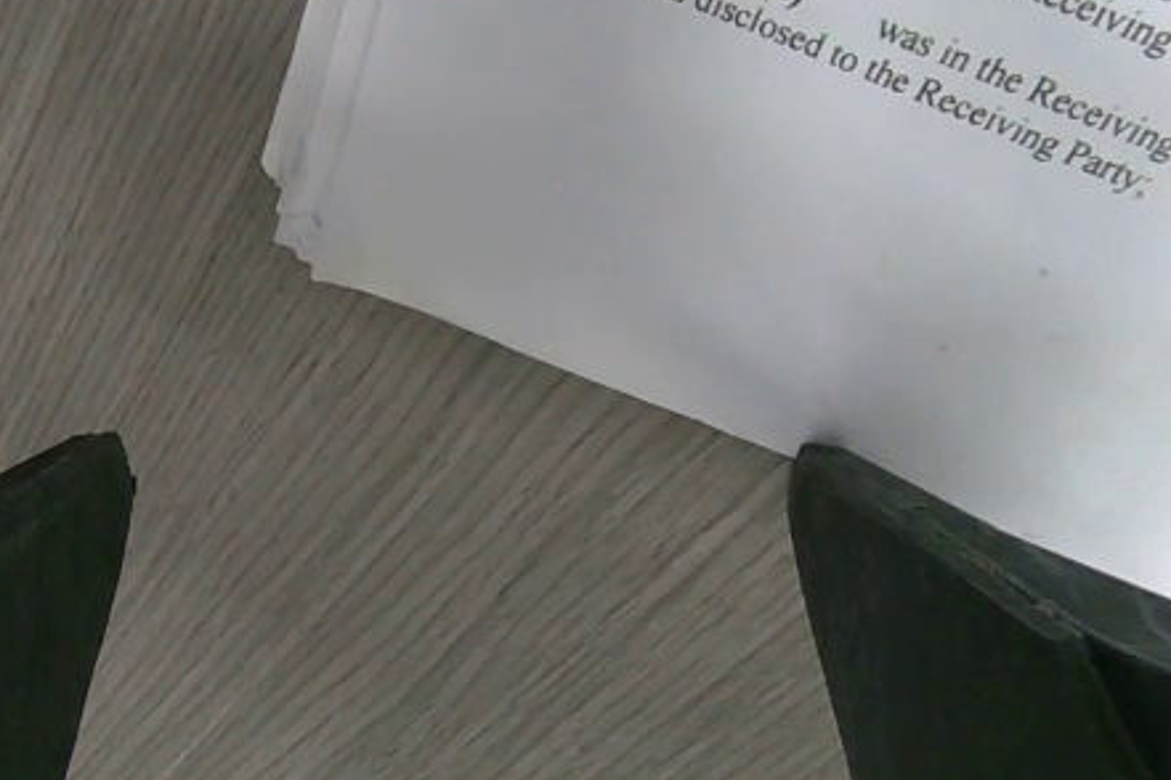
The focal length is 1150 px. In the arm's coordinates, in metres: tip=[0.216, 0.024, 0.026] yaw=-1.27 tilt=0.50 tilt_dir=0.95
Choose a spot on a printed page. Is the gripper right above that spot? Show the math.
Printed page: at (981, 70)
Where the gripper would land: (487, 408)
Gap right in the picture: about 0.055 m
Gap up in the picture: about 0.053 m
Picture right, in the arm's axes = (cos(yaw), sin(yaw)) = (cos(-1.27), sin(-1.27)) = (0.296, -0.955)
Picture up, in the arm's axes = (-sin(yaw), cos(yaw)) = (0.955, 0.296)
Move = gap right * picture right + gap up * picture up = 0.055 * (0.296, -0.955) + 0.053 * (0.955, 0.296) = (0.067, -0.037) m
Goal = tip + move = (0.216, 0.024) + (0.067, -0.037) = (0.283, -0.013) m
Distance to move = sqrt(0.067^2 + (-0.037)^2) = 0.077 m
Lined up (within 0.02 m)? 0.077 >= 0.02, so no
